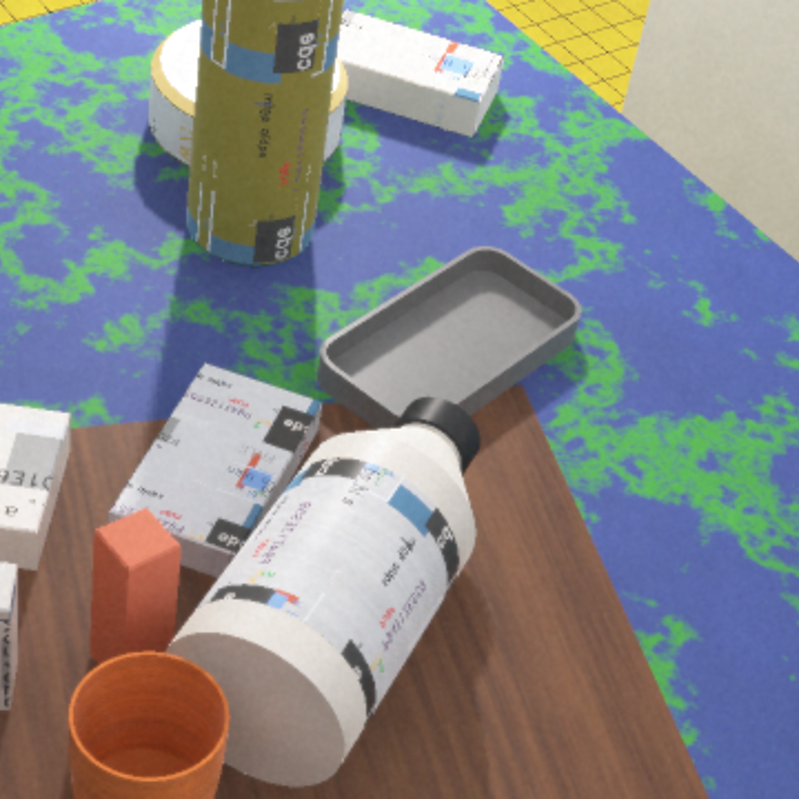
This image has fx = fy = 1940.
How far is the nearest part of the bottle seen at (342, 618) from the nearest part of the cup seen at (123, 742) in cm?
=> about 0.5 centimeters
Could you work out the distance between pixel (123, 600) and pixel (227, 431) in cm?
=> about 11.5 centimeters
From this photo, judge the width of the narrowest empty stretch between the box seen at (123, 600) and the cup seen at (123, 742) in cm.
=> about 2.2 centimeters
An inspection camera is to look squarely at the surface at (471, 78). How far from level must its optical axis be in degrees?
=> about 90°
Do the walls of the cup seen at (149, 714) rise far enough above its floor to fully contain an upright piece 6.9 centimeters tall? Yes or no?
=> no
